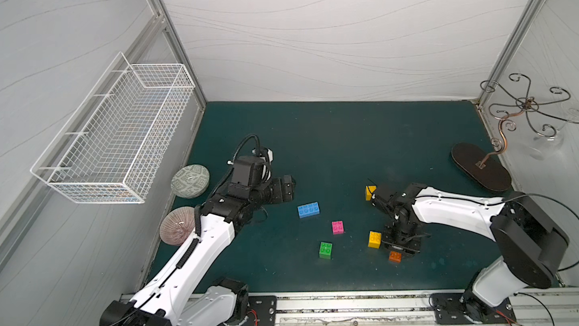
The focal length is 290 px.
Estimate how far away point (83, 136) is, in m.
0.624
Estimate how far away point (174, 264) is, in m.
0.463
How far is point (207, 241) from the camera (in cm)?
50.7
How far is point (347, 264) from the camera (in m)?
0.832
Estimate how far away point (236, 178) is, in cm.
62.5
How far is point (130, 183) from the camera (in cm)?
56.8
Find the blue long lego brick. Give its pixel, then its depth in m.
(305, 210), 0.916 m
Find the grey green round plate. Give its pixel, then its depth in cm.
(189, 181), 97.7 cm
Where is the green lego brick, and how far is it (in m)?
(326, 248), 0.818 m
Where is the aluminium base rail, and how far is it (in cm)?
(543, 309), 68.8 cm
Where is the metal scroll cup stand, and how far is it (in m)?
(509, 111), 0.814 m
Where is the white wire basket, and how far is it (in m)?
(108, 147), 0.693 m
